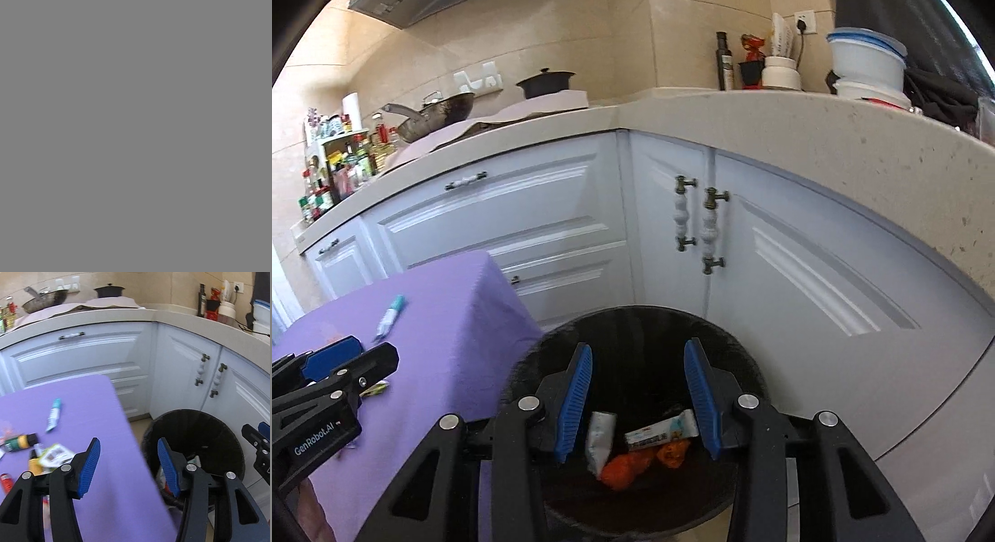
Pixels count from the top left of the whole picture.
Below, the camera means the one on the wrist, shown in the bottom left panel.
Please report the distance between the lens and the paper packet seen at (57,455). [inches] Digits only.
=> 6.0
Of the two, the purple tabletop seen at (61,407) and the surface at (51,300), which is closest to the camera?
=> purple tabletop seen at (61,407)
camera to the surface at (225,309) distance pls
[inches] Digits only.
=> 20.0
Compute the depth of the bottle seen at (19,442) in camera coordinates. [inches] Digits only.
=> 6.4
